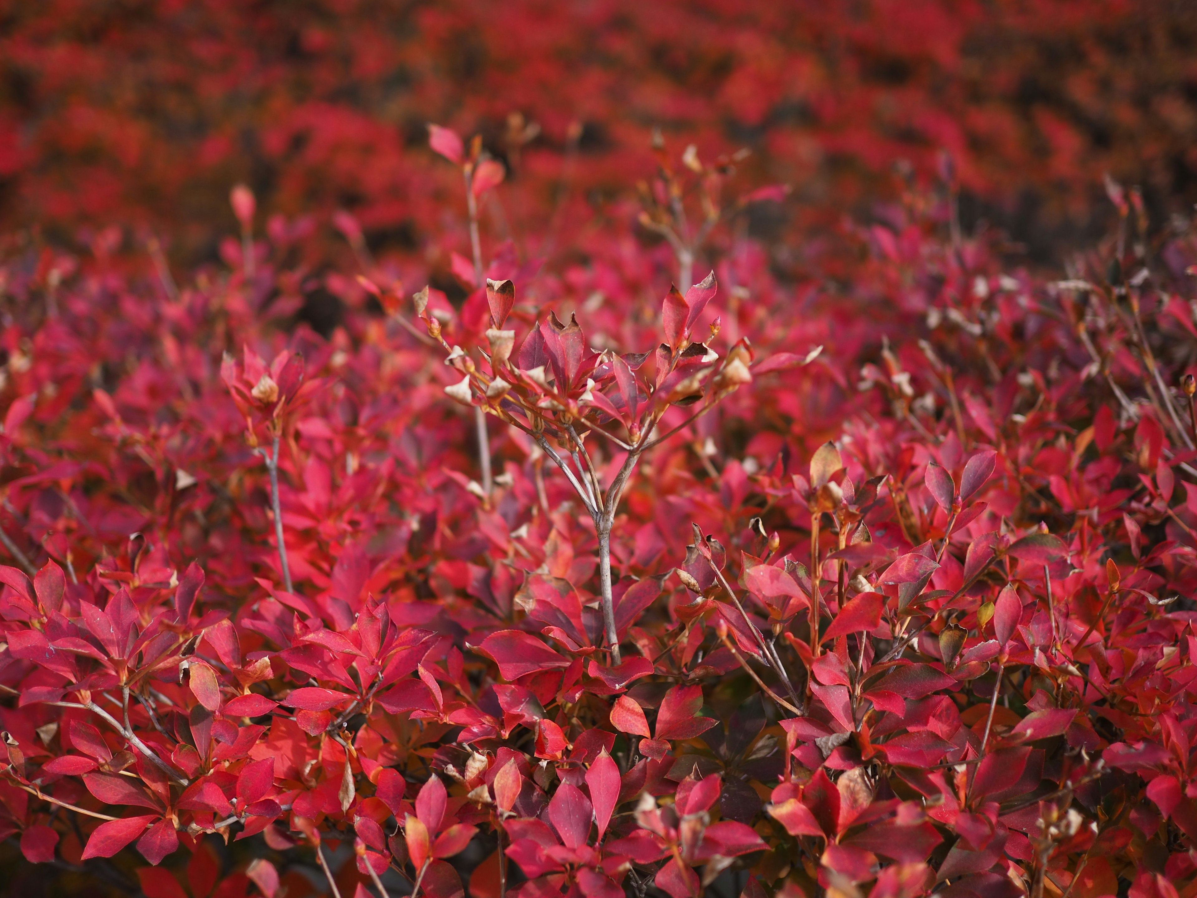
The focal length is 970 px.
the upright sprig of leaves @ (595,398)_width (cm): 11.3
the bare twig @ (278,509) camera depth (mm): 341
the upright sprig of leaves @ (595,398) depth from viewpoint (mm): 280
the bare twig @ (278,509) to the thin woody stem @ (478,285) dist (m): 0.158
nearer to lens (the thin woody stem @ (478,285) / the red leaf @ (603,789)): red leaf
